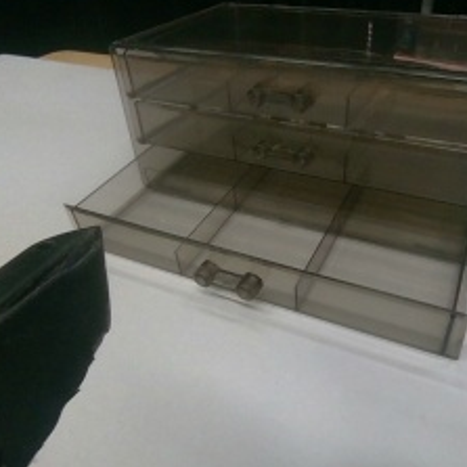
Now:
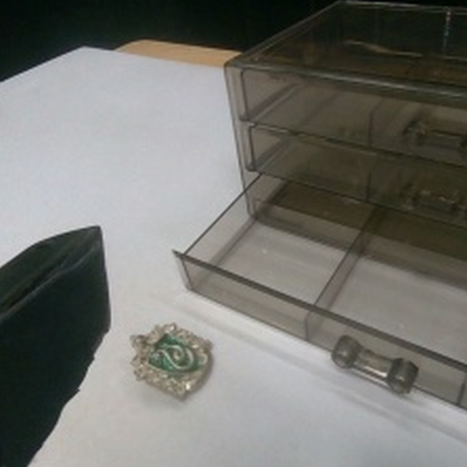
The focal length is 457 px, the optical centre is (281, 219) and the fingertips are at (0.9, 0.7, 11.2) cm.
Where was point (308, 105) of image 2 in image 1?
[182, 80]
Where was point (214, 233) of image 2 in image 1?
[106, 191]
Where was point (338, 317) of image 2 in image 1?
[200, 243]
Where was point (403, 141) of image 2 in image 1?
[250, 102]
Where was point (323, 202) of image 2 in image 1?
[205, 168]
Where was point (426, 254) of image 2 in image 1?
[285, 204]
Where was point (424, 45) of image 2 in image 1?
[286, 34]
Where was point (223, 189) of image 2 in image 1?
[120, 163]
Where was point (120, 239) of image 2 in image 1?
[23, 209]
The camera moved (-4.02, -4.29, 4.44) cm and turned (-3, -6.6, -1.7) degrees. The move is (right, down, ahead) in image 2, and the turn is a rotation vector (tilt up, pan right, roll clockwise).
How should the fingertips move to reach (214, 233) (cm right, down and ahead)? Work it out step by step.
In image 1: (106, 191)
Lens distortion: small
Without the rotation = (106, 191) rotated by (3, 6.6, 1.7) degrees = (165, 164)
Parallax in y = 164 − 233 = -69 px
Pixels from centre = 164 − 219 = -55 px
Depth = (focal length × move down − pixels from centre × move ahead) / parallax = (457 × (-4.29) − (-55) × 4.44) / (-69) = (-1960.53 − (-244.2)) / (-69) = -1716.33 / (-69) = 24.9 cm
Right of the camera = (x − centre x) × depth / focal length = (214 − 281) × 24.9 / 457 = -3.7 cm
Down from the camera = (y − centre y) × depth / focal length = (233 − 219) × 24.9 / 457 = 0.8 cm
From the fingertips = (right, down, depth) − fingertips = (-3.7, 0.8, 24.9) − (0.9, 0.7, 11.2) = (-4.6, 0.1, 13.7) cm
Between the fingers? no
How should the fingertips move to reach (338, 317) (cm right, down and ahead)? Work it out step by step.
In image 1: (200, 243)
Lens distortion: small
Without the rotation = (200, 243) rotated by (3, 6.6, 1.7) degrees = (253, 217)
Parallax in y = 217 − 317 = -100 px
Pixels from centre = 217 − 219 = -2 px
Depth = (focal length × move down − pixels from centre × move ahead) / parallax = (457 × (-4.29) − (-2) × 4.44) / (-100) = (-1960.53 − (-8.88)) / (-100) = -1951.65 / (-100) = 19.5 cm
Right of the camera = (x − centre x) × depth / focal length = (338 − 281) × 19.5 / 457 = 2.4 cm
Down from the camera = (y − centre y) × depth / focal length = (317 − 219) × 19.5 / 457 = 4.2 cm
From the fingertips = (right, down, depth) − fingertips = (2.4, 4.2, 19.5) − (0.9, 0.7, 11.2) = (1.5, 3.5, 8.3) cm
Between the fingers? no
